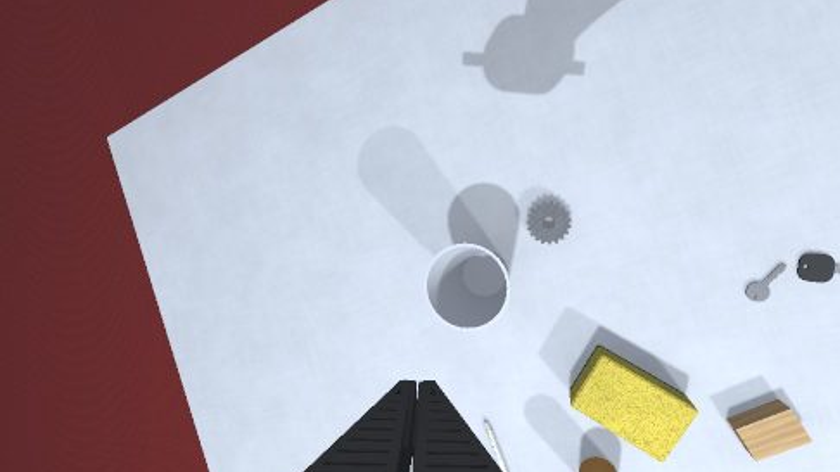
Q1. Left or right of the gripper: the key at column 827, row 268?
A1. right

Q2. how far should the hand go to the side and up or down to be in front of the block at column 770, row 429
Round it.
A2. right by 30 centimeters, then down by 19 centimeters

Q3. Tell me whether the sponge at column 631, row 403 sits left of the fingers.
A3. no

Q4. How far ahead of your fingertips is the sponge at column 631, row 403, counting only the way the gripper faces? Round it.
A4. 19 centimeters

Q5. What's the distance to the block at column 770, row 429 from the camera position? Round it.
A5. 35 centimeters

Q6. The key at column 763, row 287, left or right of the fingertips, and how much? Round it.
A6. right by 31 centimeters

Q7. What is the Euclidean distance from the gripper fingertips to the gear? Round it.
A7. 31 centimeters

